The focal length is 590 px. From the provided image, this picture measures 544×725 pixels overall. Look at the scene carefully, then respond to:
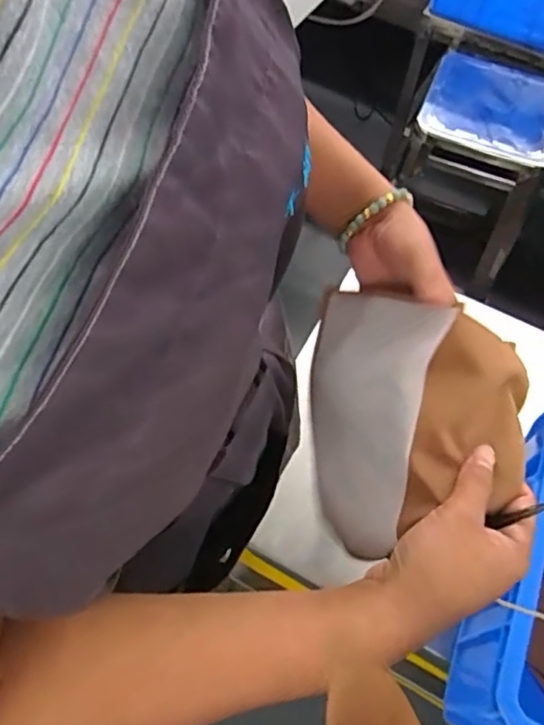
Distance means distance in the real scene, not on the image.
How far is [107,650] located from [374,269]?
0.984 ft

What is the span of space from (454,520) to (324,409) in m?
0.14

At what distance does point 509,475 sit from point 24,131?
333 millimetres

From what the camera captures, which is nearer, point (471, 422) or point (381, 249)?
point (471, 422)

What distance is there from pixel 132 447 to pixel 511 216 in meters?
1.39

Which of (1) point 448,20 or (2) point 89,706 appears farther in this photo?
(1) point 448,20

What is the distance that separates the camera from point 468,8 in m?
1.25

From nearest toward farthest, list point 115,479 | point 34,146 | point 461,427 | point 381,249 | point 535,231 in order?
1. point 34,146
2. point 115,479
3. point 461,427
4. point 381,249
5. point 535,231

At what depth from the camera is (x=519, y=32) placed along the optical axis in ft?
4.13

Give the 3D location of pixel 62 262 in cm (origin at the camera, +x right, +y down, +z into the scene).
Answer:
(-6.6, -3.2, 18.4)

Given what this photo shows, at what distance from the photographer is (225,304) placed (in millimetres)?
235

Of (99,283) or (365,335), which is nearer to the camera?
(99,283)

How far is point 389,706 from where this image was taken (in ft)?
0.81

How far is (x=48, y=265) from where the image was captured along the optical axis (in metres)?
0.18

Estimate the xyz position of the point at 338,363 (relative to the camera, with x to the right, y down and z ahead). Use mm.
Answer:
(50, 0, 441)

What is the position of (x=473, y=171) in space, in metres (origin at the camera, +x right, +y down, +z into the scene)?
(0.418, -0.397, 1.199)

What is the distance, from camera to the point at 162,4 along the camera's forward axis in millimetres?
199

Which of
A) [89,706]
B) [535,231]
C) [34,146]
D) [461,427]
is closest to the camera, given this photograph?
[34,146]

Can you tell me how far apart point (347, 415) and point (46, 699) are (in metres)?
0.24

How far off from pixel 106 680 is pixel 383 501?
18.9cm

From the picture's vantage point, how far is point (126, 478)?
214 millimetres

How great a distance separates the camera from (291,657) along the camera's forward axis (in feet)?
0.99

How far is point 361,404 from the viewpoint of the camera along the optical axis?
0.41m
